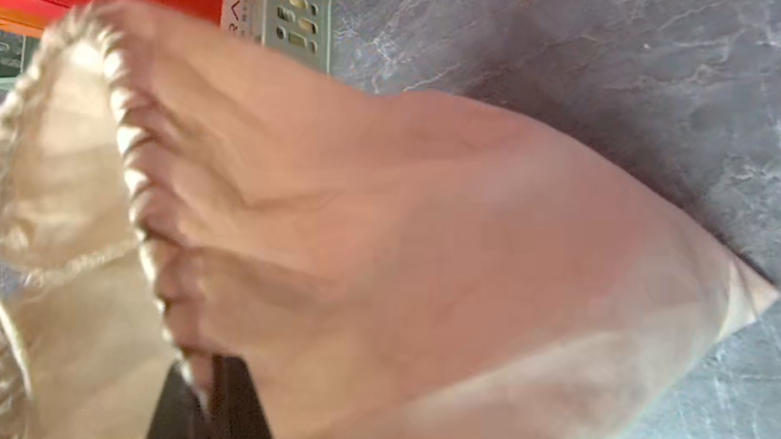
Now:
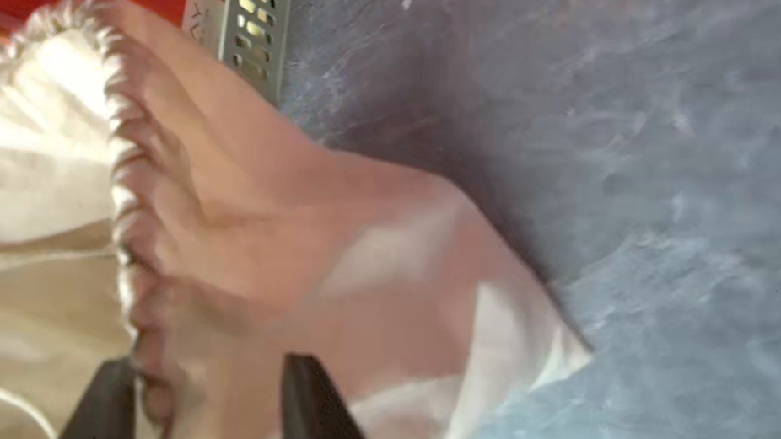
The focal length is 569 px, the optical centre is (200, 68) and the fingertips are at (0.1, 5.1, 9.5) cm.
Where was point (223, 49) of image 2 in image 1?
[266, 24]
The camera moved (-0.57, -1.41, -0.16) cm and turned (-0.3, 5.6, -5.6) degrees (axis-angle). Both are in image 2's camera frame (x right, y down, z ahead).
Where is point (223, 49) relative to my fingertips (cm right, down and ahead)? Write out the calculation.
Same point in image 1: (266, 24)
Lens distortion: small, but non-square pixels can throw off triangulation
Depth by eye: about 34.3 cm
Right of the camera = (x - centre x) * depth / focal length = (223 - 200) * 34.3 / 569 = 1.4 cm
Down from the camera = (y - centre y) * depth / focal length = (49 - 68) * 34.3 / 569 = -1.1 cm
Offset = (right, down, depth) - fingertips = (1.4, -1.1, 34.3) - (0.1, 5.1, 9.5) = (1.3, -6.2, 24.8) cm
Would the fingertips close on that exact spot? no
